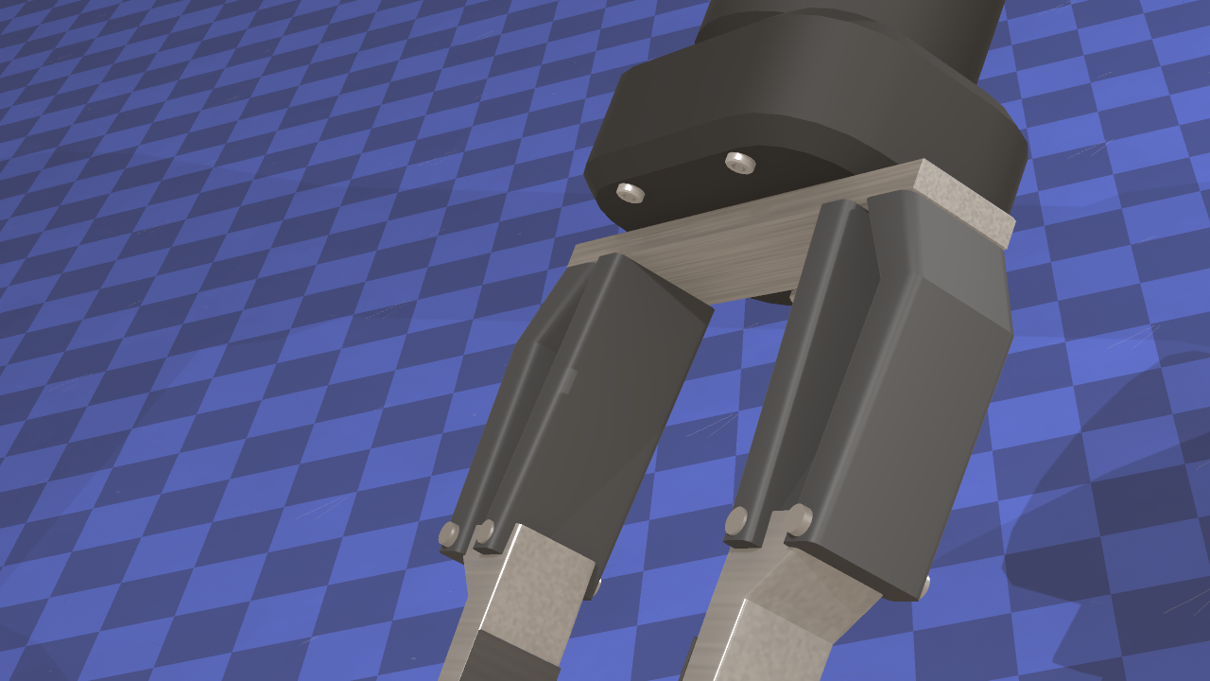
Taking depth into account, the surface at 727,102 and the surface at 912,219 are 1.7 inches apart.
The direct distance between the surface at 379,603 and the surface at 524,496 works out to 19.9 inches.
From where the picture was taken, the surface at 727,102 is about 14.7 inches away.
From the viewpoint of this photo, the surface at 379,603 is 35.5 inches away.
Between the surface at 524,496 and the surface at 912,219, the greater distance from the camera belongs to the surface at 524,496.
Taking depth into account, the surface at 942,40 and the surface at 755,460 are 3.5 inches apart.
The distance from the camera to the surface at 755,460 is 13.6 inches.
